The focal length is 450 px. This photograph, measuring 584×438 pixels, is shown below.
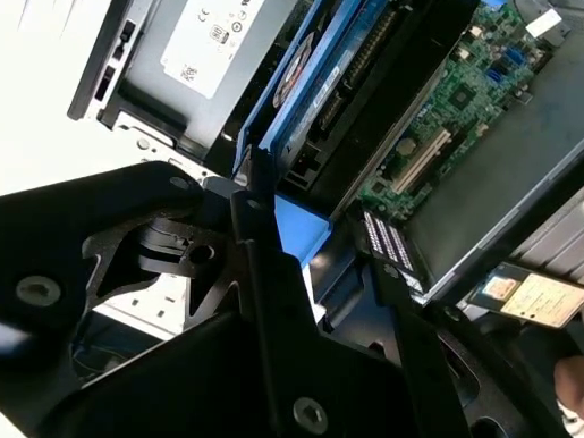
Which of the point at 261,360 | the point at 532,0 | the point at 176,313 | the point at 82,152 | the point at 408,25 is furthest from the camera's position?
the point at 176,313

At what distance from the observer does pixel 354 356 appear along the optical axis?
8.7 centimetres

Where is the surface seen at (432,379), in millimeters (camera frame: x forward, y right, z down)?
(86, 27, 31)

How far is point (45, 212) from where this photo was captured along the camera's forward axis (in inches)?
3.07

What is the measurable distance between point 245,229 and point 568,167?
33.5 cm

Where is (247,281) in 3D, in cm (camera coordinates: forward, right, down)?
(8.7, -0.9, 1.2)

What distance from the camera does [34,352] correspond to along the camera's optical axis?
0.063 m

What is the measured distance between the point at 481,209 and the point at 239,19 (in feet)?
0.877

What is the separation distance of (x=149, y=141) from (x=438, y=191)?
332 mm

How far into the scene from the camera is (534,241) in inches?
23.29

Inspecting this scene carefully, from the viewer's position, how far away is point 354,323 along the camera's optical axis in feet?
0.384

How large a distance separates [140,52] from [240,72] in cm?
7.1

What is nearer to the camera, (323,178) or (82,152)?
(323,178)

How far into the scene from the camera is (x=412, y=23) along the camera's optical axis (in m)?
0.128

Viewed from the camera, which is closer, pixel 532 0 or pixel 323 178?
pixel 323 178

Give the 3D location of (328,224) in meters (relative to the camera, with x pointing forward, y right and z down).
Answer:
(0.145, 0.012, 0.002)

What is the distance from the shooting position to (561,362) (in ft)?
2.675

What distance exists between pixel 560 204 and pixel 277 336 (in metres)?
0.359

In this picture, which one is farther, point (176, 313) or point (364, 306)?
point (176, 313)

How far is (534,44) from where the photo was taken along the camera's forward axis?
0.450 metres

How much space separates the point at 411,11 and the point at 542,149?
0.313 metres

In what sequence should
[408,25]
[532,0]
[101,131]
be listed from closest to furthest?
[408,25]
[101,131]
[532,0]

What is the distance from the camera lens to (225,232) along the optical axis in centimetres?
10.9
